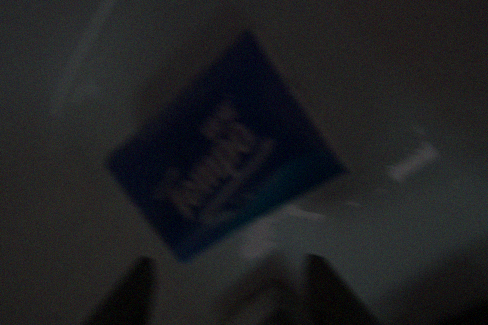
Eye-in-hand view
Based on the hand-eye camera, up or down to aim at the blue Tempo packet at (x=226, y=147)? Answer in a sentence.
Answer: Move the hand up.
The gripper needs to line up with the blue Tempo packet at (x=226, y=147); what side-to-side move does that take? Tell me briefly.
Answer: From here, 0.2 centimetres left.
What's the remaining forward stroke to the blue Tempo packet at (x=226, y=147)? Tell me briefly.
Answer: Still 1.2 centimetres.
